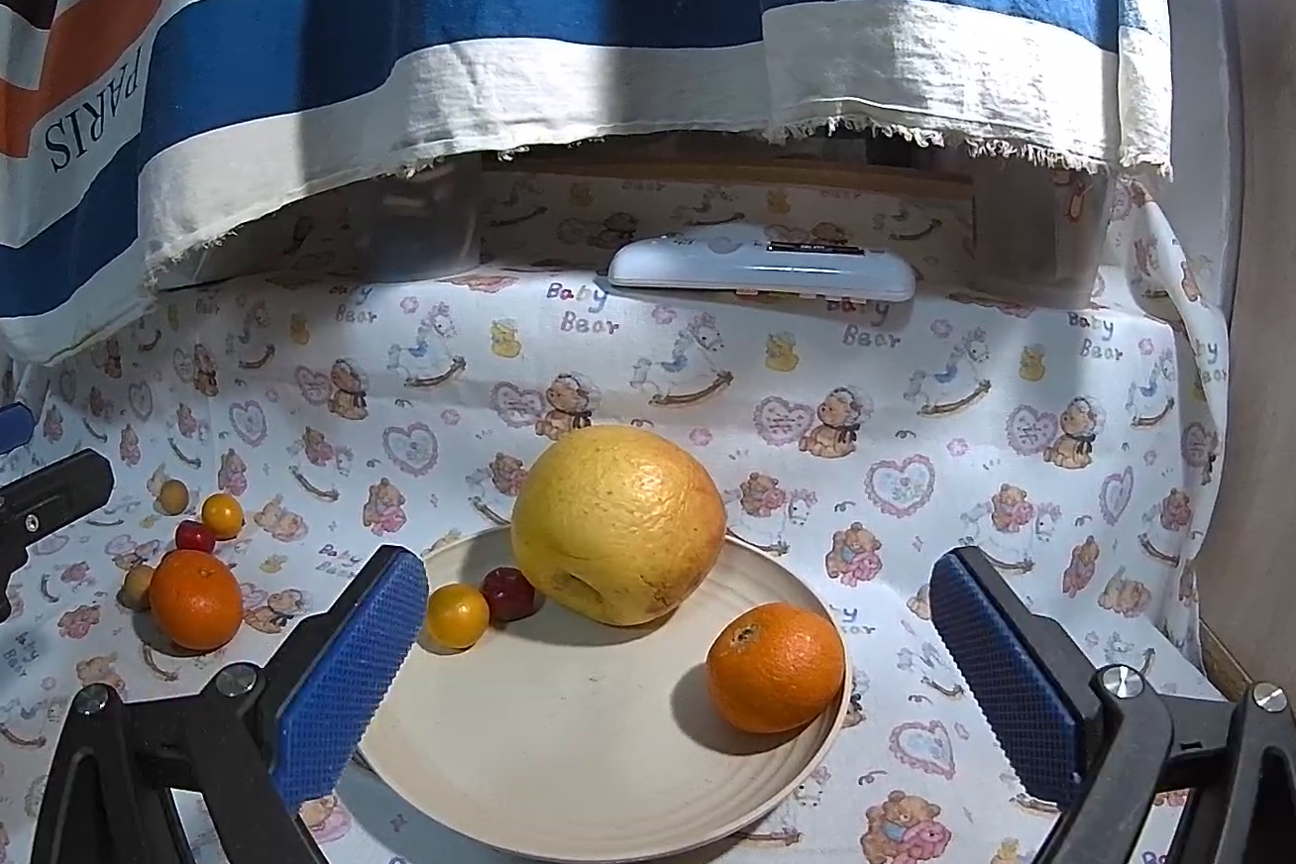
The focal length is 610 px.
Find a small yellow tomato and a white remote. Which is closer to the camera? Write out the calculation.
Small yellow tomato: pixel (457, 611), depth ~ 22.9 cm
White remote: pixel (709, 258), depth ~ 27.2 cm
Comparison: 22.9 < 27.2
Closer to the camera: small yellow tomato
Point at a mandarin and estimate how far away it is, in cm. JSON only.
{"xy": [776, 665], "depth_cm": 18.5}
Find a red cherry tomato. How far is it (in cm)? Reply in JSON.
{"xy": [192, 535], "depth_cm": 25.7}
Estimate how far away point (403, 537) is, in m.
0.32
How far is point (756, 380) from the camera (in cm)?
28.7
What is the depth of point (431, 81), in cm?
20.8
